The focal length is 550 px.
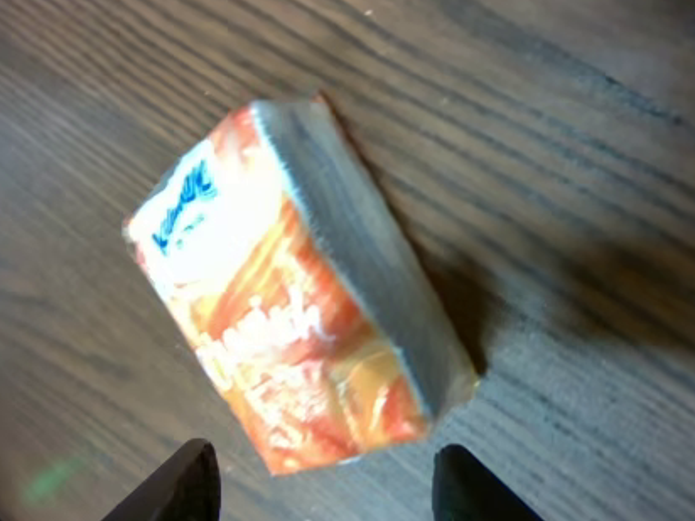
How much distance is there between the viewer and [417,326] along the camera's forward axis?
0.110 m

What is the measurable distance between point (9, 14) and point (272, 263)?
136 mm

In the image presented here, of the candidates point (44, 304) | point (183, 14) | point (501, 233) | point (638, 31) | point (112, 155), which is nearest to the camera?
point (638, 31)

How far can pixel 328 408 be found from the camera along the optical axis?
0.109 metres

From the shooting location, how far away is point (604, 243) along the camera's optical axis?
100 millimetres

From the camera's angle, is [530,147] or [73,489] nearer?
[530,147]

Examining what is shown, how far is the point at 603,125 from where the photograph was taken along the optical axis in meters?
0.095

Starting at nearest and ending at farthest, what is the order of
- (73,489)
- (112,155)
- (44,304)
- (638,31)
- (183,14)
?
(638,31) → (183,14) → (112,155) → (44,304) → (73,489)

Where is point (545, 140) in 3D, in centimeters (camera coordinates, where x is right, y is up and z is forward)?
(3.6, 2.2, 10.0)

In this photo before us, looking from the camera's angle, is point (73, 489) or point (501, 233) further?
point (73, 489)

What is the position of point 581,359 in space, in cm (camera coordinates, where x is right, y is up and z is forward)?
(4.6, -2.0, 10.9)

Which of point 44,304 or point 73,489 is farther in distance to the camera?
point 73,489

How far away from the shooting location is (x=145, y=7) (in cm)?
13.8

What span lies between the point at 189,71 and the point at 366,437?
9.8 cm

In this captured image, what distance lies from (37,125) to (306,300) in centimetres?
13.2

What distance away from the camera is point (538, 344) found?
4.43 inches

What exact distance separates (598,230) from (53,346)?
8.22 inches

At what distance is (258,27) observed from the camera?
123mm

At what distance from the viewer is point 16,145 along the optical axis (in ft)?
0.618

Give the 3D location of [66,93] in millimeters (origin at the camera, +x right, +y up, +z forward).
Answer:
(-86, 51, 165)

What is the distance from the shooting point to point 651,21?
0.087 metres

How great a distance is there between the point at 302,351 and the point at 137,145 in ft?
0.286

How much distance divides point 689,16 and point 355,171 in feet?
0.205
